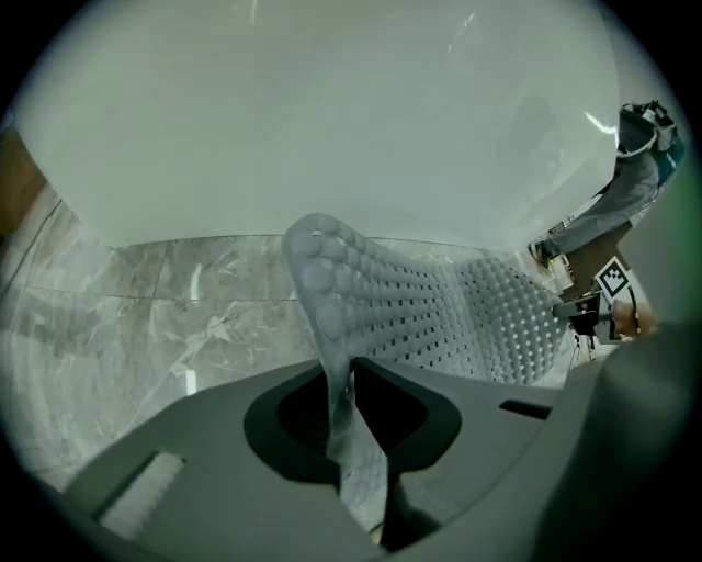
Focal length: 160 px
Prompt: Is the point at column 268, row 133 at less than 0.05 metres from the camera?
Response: nope

